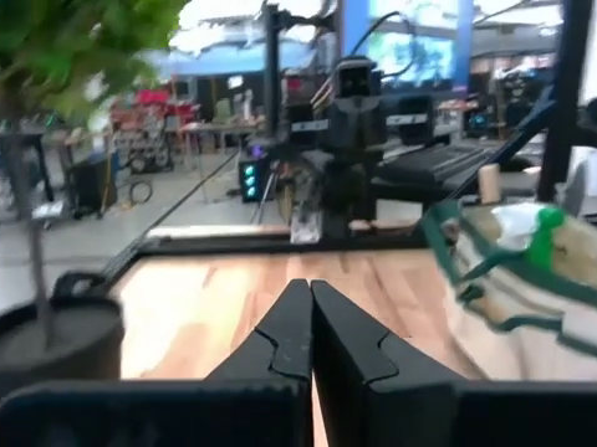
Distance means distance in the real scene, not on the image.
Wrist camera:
Input: Work out how far the spot at pixel (325, 152) is from the spot at pixel (491, 284). Tell me briefly.
Output: Just about 42 centimetres.
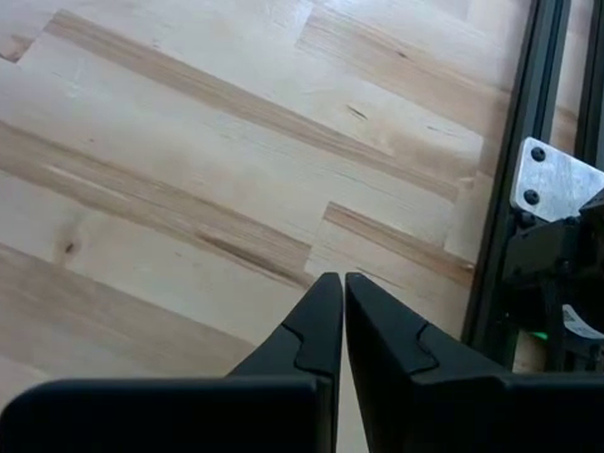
Input: Work out how far the spot at pixel (585, 74) is from the spot at pixel (295, 206). Tell me briefly.
Output: Just about 25 centimetres.
